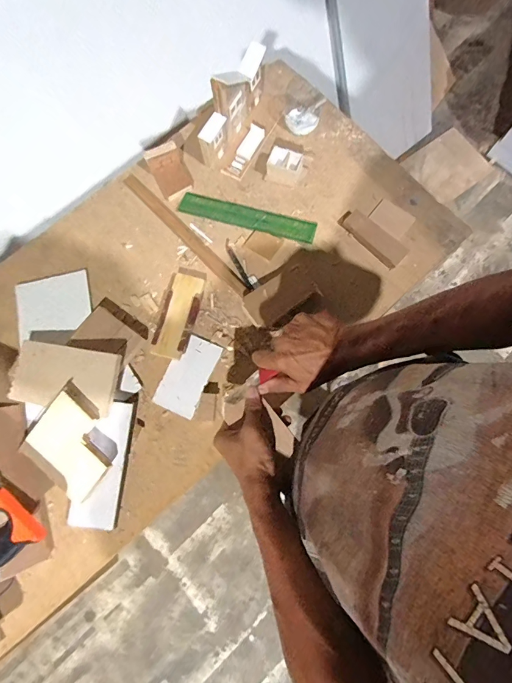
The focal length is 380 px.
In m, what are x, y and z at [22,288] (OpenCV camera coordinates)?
(-0.419, -0.095, 0.677)

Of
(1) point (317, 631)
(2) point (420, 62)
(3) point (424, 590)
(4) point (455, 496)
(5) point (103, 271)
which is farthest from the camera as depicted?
(2) point (420, 62)

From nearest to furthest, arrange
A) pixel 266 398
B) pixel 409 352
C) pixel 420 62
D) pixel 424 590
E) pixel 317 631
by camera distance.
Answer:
pixel 424 590 < pixel 317 631 < pixel 409 352 < pixel 266 398 < pixel 420 62

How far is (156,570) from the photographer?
1278mm

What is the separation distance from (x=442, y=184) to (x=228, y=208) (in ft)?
4.198

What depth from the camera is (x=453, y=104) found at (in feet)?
5.915

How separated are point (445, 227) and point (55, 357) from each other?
72.4 centimetres

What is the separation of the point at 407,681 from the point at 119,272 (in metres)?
0.661

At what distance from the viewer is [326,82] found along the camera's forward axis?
1260 mm

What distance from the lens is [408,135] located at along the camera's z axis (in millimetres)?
1703

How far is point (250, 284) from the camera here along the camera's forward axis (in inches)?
26.38

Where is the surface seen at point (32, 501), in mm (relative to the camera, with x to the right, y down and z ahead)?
(-345, 247, 580)

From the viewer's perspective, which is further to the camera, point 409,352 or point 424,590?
point 409,352

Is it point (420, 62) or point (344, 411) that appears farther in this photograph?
point (420, 62)

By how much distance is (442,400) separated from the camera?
0.985 feet

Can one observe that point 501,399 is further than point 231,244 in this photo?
No

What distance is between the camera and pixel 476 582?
187 mm

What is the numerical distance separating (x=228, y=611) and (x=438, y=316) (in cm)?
128.2

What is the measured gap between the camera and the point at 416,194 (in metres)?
0.707

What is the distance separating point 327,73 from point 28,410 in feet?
4.654

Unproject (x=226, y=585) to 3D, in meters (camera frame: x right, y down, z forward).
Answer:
(-0.100, 0.822, 1.272)

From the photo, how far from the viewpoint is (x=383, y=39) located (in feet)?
4.684

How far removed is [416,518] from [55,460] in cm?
52.4
